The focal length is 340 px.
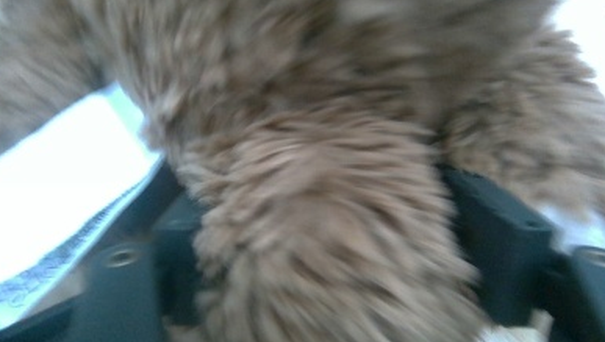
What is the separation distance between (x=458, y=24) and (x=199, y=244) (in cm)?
7.4

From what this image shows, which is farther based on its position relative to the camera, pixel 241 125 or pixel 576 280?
pixel 241 125

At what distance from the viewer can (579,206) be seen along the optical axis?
86 mm

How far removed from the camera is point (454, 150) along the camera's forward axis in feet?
0.293

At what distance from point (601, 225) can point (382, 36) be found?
0.074 metres

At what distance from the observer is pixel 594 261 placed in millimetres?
62

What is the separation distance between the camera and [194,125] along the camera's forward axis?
0.285ft

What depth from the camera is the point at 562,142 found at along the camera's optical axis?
0.293 ft

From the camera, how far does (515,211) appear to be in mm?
72

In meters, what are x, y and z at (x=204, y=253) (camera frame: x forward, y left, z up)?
(0.072, 0.021, -0.017)

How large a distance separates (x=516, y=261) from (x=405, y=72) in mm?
47

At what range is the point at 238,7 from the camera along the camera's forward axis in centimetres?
7.5

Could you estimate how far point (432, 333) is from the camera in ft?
0.211

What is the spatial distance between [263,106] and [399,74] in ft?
0.108

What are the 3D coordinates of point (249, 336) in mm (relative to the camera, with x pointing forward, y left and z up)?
(65, 10, -32)

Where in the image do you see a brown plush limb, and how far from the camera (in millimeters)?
(321, 160), 76 millimeters
